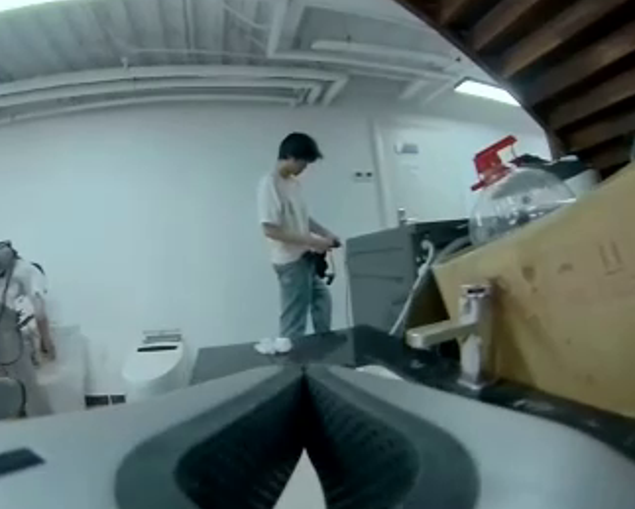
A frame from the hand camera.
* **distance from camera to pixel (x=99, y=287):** 2.024 meters
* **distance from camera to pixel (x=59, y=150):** 1.908 meters
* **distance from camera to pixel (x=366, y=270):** 1.155 meters
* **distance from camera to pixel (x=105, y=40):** 1.629 meters
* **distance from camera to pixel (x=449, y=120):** 3.217 meters
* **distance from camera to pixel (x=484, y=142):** 3.390 meters
